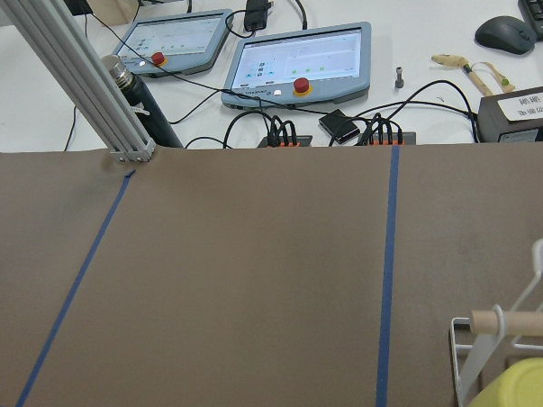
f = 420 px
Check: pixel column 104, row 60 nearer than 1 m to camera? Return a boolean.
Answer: True
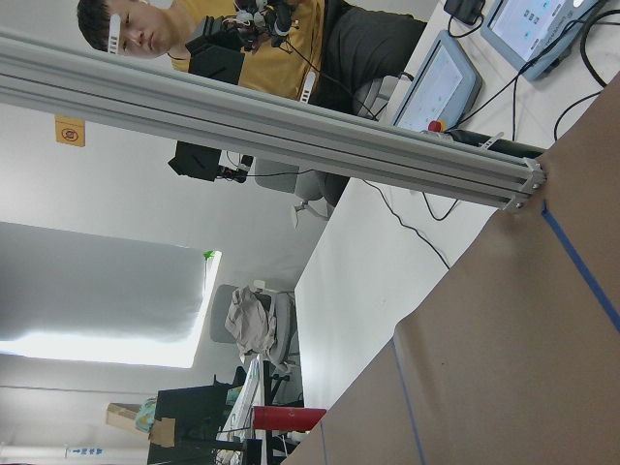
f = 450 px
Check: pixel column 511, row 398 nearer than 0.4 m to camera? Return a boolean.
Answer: False
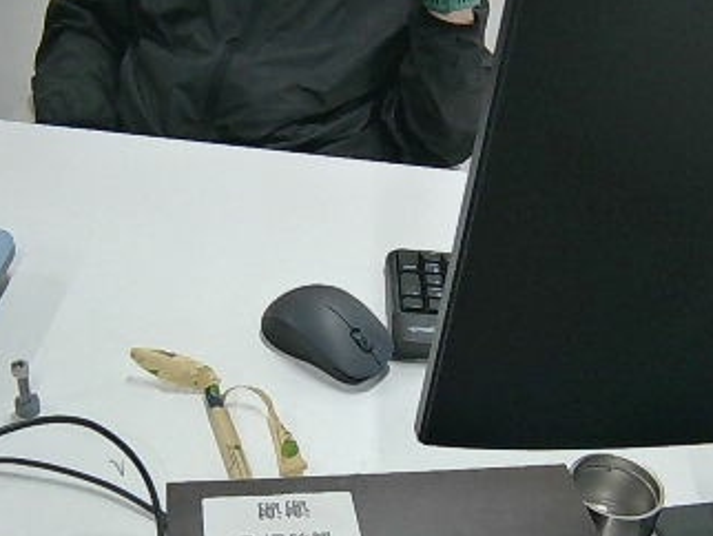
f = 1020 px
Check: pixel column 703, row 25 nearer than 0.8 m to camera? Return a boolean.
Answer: True
